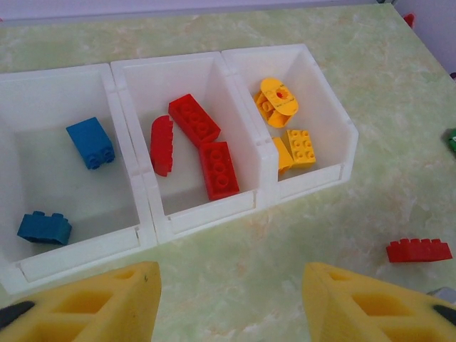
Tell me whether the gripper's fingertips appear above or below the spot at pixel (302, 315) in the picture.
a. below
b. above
b

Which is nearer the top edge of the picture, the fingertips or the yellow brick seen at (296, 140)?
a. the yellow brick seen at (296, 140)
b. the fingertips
a

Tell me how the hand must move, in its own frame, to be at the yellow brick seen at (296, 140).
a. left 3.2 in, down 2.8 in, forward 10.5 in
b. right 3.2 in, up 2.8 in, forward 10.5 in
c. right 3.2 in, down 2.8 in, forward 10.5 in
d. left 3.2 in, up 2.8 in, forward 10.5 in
c

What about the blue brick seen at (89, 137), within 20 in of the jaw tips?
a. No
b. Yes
b

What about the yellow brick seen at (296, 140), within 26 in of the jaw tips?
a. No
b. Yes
b

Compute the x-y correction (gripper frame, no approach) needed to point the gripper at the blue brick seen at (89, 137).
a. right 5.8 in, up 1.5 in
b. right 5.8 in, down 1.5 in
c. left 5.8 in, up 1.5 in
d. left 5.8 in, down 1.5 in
d

